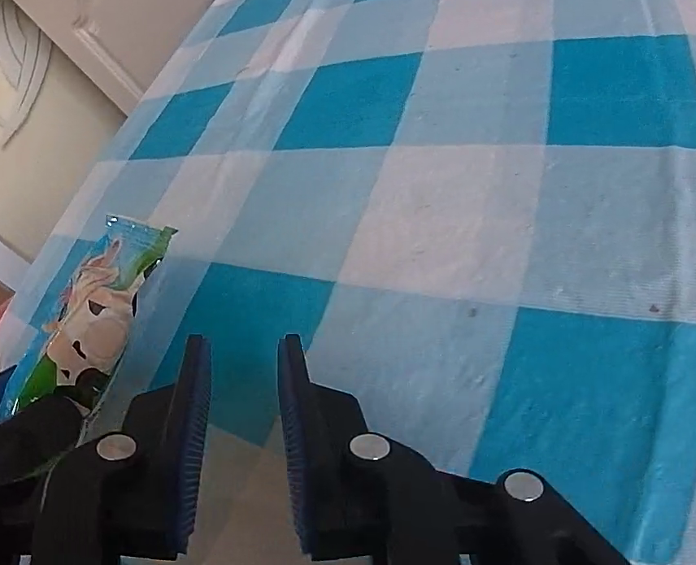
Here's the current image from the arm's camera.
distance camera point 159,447 0.079 m
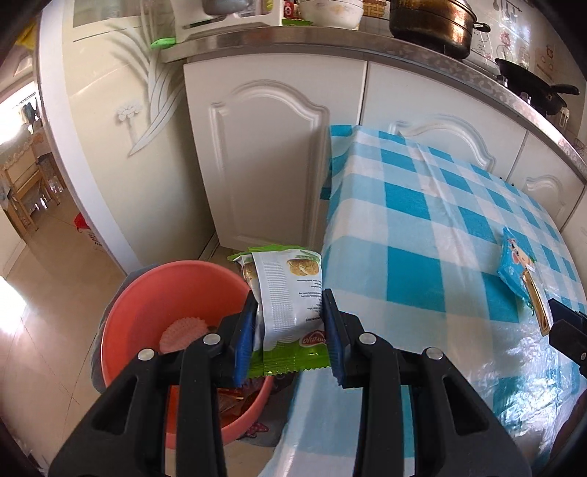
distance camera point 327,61 0.321 m
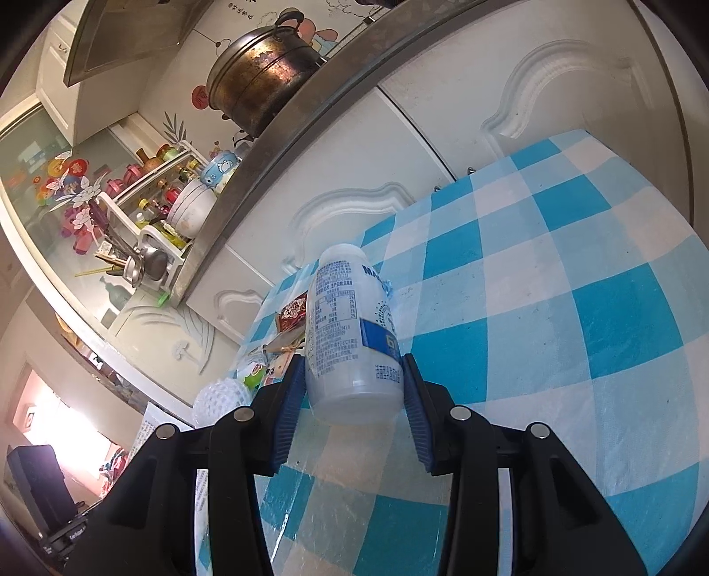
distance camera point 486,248 0.197 m
